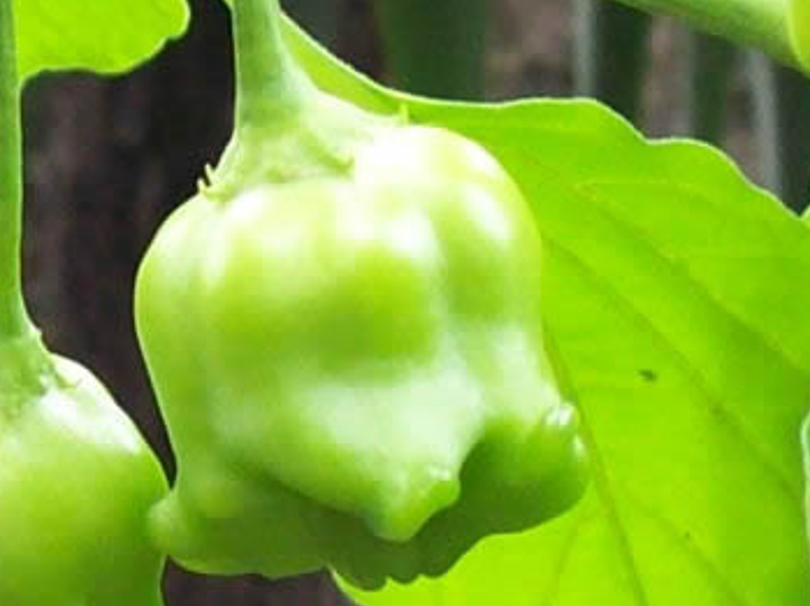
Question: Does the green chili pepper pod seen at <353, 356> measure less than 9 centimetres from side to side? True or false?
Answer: True

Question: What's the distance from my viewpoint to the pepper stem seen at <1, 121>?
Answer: About 29.4 centimetres

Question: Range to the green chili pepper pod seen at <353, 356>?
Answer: About 27.1 centimetres

